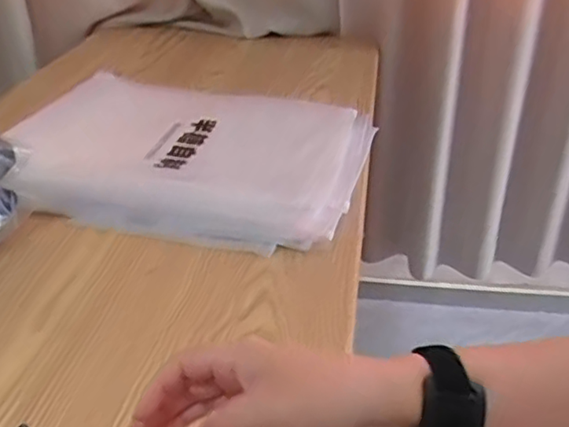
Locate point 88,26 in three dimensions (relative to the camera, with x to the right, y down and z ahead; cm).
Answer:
(-43.2, -41.2, 138.7)

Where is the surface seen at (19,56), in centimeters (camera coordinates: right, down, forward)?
(-58.6, -34.7, 138.9)

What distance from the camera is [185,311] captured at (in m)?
0.568

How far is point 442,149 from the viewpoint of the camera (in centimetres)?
133.4

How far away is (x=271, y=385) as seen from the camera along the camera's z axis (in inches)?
12.79

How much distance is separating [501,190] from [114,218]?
2.883 ft

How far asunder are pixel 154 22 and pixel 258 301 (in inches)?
38.37

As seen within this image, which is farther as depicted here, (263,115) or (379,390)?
(263,115)

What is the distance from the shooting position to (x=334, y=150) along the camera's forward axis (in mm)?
792

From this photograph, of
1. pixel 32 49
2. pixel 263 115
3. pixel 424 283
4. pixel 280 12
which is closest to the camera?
pixel 263 115

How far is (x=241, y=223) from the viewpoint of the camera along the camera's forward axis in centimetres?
66.3

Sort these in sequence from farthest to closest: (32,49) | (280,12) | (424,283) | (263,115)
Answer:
1. (424,283)
2. (32,49)
3. (280,12)
4. (263,115)

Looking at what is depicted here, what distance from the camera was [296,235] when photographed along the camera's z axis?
2.142 ft

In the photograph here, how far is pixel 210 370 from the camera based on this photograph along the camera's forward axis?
35.3 cm

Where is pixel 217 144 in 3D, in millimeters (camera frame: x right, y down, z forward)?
(-88, -90, 815)

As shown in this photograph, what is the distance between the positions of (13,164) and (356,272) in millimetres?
349

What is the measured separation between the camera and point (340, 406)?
12.98 inches

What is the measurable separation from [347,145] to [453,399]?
514 millimetres

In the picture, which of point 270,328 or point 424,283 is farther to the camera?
point 424,283

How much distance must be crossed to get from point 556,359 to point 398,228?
47.49 inches

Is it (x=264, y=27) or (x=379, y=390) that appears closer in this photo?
(x=379, y=390)

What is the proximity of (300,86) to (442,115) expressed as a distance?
1.248ft

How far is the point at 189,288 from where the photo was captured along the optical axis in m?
0.598
